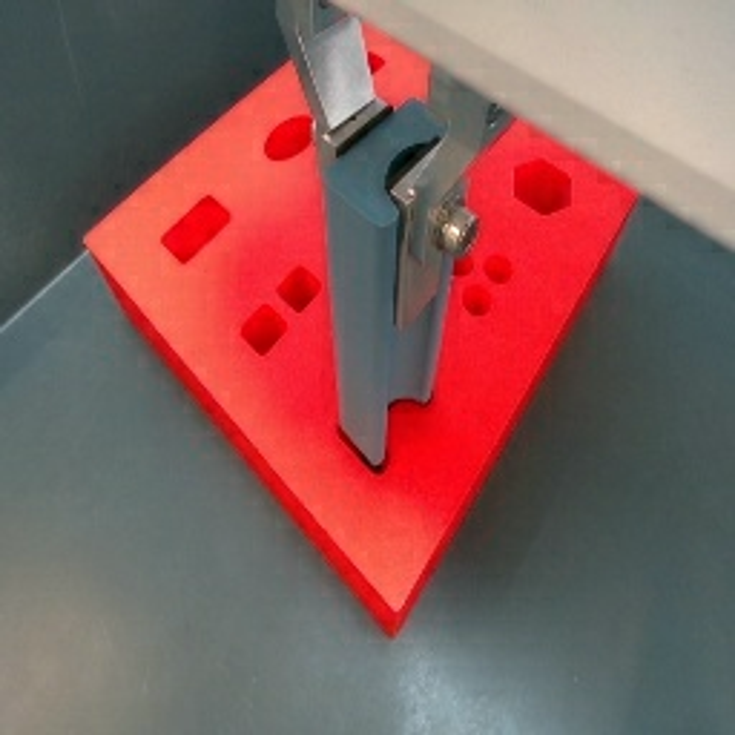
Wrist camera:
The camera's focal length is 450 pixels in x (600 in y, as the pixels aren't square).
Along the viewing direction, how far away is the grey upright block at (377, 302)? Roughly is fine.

133 millimeters

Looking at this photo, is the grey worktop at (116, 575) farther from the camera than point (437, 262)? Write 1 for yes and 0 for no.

1

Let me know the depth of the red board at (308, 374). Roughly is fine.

206 millimeters

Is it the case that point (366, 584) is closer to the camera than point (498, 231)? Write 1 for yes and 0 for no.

1

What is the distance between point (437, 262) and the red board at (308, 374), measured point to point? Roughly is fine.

89 millimeters

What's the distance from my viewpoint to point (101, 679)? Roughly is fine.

201 millimeters

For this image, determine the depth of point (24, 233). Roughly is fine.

284 millimeters

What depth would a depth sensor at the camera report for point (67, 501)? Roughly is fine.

237 millimeters

